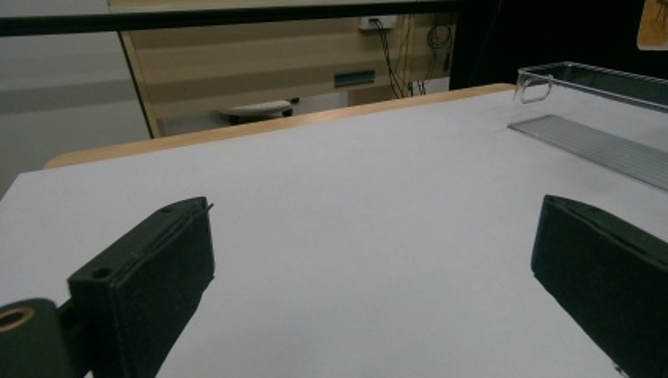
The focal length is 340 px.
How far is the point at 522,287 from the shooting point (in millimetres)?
217

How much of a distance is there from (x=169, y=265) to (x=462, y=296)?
18.8 centimetres

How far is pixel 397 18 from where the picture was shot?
1520 mm

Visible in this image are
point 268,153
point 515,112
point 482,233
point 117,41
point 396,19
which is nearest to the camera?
point 482,233

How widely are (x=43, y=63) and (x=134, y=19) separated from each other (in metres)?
0.443

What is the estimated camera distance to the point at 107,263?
61mm

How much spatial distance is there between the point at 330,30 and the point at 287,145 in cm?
120.2

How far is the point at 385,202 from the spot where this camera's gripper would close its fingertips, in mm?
192

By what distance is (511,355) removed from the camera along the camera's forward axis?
17.9 cm

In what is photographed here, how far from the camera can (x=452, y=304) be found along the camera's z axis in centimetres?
20.6

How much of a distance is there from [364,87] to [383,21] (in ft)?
0.982

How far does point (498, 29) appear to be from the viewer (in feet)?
4.209

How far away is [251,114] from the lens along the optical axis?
6.756 ft

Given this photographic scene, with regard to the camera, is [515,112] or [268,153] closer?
[268,153]

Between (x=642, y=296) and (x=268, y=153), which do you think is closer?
(x=642, y=296)

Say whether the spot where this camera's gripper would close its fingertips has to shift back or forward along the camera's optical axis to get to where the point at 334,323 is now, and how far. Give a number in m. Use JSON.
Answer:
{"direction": "forward", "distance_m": 0.083}

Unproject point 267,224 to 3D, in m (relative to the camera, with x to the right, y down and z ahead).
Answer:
(-0.055, 0.029, 0.278)

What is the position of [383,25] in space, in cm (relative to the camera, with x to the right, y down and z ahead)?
(21.7, -72.2, 150.9)

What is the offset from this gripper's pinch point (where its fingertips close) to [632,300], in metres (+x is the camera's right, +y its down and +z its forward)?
(0.049, 0.015, -0.046)

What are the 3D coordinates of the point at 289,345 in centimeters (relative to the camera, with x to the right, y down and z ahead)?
(-2.5, 8.5, 18.5)

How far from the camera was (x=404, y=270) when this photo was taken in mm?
232

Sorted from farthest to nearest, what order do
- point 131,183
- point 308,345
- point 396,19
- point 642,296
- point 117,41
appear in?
point 396,19
point 117,41
point 131,183
point 308,345
point 642,296

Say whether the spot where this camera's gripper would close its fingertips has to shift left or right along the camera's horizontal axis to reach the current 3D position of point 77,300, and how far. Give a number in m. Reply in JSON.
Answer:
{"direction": "left", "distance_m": 0.053}

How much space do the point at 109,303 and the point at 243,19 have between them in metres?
1.121

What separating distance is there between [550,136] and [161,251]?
17.48 inches

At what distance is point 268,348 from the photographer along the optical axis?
18.4 cm

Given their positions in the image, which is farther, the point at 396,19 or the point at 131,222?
the point at 396,19
